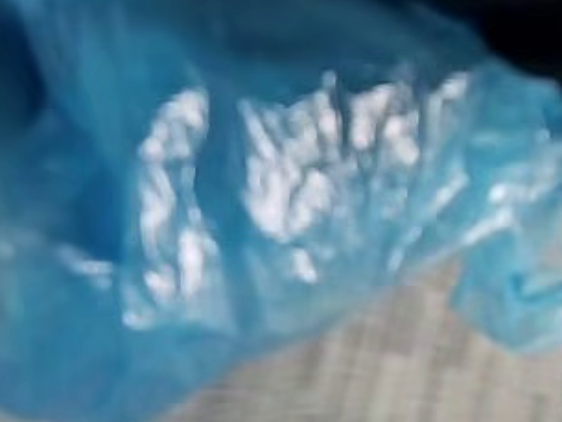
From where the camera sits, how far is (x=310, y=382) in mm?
682

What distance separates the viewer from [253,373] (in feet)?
2.15

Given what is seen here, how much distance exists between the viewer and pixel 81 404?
7.1cm

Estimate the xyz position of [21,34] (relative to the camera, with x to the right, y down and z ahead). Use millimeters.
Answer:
(-26, -18, 63)

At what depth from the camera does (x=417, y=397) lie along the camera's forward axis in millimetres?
742

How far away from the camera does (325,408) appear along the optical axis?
27.10 inches

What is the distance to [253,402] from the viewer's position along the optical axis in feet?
2.14

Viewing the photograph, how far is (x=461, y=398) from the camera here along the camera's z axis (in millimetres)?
770

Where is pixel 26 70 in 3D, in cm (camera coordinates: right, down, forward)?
(-2.6, -1.4, 6.4)

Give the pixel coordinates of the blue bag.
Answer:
(266, 183)

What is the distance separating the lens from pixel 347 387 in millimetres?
702
